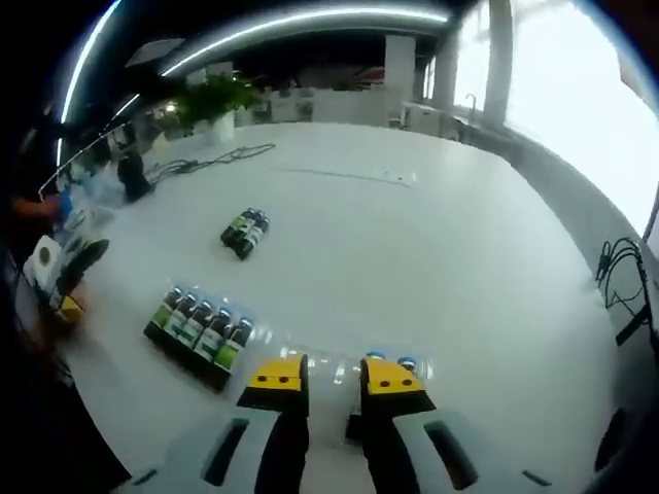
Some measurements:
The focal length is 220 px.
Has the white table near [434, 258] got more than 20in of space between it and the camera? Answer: nope
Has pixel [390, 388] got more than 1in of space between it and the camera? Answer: yep
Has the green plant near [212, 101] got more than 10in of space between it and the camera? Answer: yep
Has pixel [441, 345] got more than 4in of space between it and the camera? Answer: yep
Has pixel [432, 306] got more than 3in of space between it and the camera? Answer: yep
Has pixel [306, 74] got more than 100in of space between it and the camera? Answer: yep
